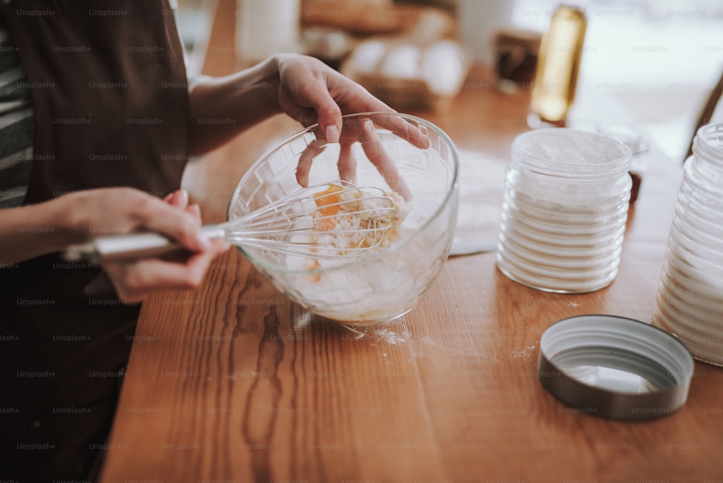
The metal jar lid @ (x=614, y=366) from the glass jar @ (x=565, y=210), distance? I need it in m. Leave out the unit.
0.126

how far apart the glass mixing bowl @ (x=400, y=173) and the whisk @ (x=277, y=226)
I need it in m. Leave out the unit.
0.107

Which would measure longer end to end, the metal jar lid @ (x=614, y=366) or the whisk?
whisk

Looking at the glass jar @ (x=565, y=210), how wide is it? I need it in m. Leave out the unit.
0.125

